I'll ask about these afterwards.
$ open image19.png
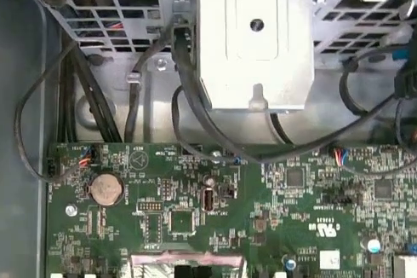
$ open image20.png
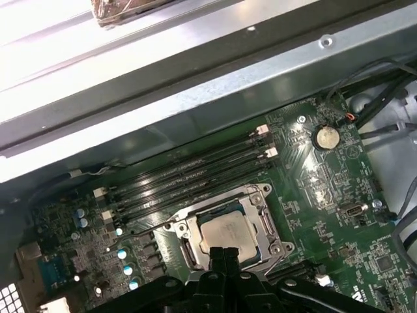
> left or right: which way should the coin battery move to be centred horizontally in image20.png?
left
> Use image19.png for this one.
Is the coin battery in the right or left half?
left
